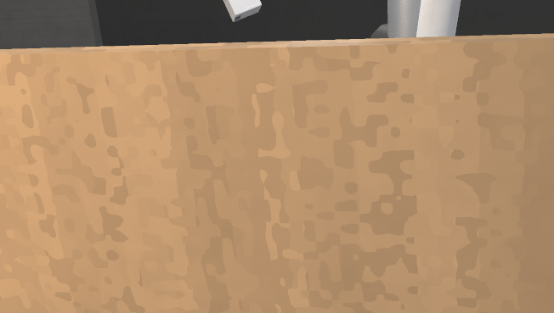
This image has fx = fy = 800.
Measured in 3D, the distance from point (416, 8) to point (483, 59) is 67 cm.
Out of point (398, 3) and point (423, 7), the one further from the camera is point (398, 3).
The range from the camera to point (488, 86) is 61 cm.
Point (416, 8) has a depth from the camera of 124 cm.
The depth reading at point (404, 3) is 125 cm.
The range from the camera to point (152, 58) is 67 cm.
